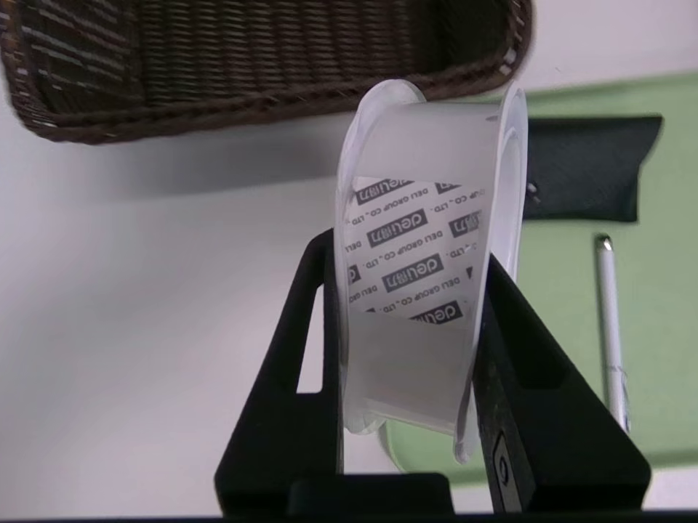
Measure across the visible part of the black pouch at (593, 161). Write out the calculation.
Physical span ≈ 6.7 cm
Edges: (592, 220), (594, 117)
Span in the image = √((594 − 592)² + (220 − 117)²) = 103 px
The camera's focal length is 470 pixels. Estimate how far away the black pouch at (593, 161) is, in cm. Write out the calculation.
Depth = focal length × physical span / span in the image = 470 × 6.7 / 103 = 30.6 cm
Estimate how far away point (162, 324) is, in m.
0.349
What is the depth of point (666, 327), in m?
0.321
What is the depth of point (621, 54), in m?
0.343
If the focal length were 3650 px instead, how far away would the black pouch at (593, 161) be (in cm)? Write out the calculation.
Depth = focal length × physical span / span in the image = 3650 × 6.7 / 103 = 237.4 cm
